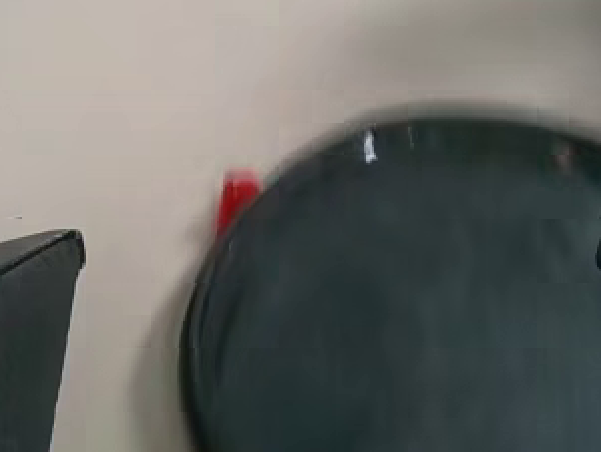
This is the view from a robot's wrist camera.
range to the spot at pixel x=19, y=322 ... 8 cm.
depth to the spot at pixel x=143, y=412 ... 21 cm.
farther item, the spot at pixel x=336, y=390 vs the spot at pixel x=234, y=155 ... The spot at pixel x=234, y=155.
